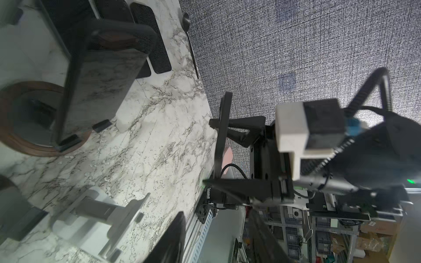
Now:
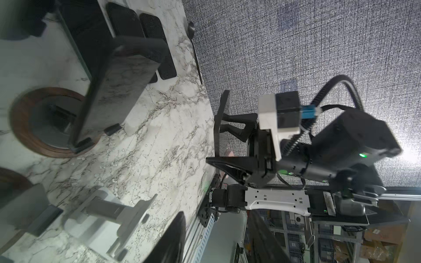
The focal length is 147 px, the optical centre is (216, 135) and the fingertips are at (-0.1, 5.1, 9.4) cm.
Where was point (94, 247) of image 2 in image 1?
[86, 248]
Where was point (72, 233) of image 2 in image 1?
[61, 235]
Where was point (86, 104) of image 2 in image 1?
[66, 98]
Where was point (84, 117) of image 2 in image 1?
[66, 112]
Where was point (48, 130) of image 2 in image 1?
[31, 127]
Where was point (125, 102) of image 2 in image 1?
[117, 97]
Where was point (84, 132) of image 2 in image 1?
[72, 129]
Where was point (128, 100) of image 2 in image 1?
[120, 95]
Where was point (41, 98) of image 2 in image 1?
[21, 92]
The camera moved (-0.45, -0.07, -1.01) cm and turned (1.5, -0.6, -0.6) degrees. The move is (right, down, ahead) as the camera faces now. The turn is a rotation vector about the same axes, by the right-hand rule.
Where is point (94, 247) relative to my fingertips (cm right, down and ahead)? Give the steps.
Match in image 1: (86, 248)
Lens distortion: small
Corrected for the turn = (86, 248) rotated by (-1.5, 0.6, 0.6) degrees = (85, 252)
Parallax in x = 85 - 94 = -9 px, too small to triangulate
Estimated depth: about 22.2 cm
Right of the camera: about -18.5 cm
Down from the camera: about 15.9 cm
From the fingertips = (right, down, depth) - fingertips = (-18.5, 15.9, 22.2) - (-0.1, 5.1, 9.4) = (-18.4, 10.8, 12.8) cm
Between the fingers? no
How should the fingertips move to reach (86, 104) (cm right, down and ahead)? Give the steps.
Match in image 1: (66, 98)
Lens distortion: small
Corrected for the turn = (66, 98) rotated by (-1.5, 0.6, 0.6) degrees = (70, 101)
Parallax in x = 70 - 86 = -16 px
Pixels from centre = 70 - 216 = -146 px
Depth = (focal length * move right - pixels from centre * move ahead) / parallax = (147 * (-0.45) - (-146) * (-1.01)) / (-16) = (-66.15 - 147.46) / (-16) = -213.61 / (-16) = 13.4 cm
Right of the camera: about -11.9 cm
Down from the camera: about -2.6 cm
From the fingertips = (right, down, depth) - fingertips = (-11.9, -2.6, 13.4) - (-0.1, 5.1, 9.4) = (-11.8, -7.7, 4.0) cm
Between the fingers? no
